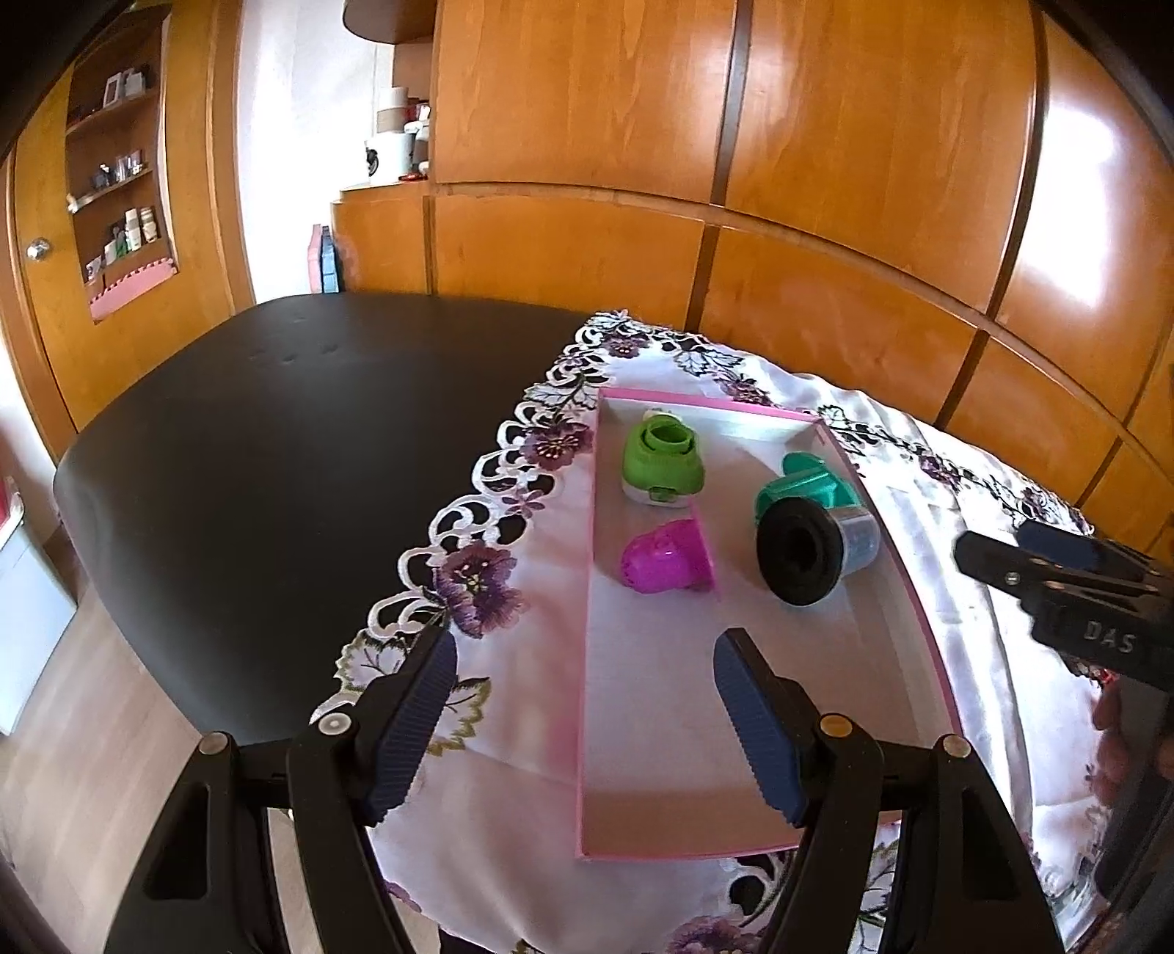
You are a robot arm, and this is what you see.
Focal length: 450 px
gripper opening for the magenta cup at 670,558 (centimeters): 3
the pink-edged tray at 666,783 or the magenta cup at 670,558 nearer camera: pink-edged tray
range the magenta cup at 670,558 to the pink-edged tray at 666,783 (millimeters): 103
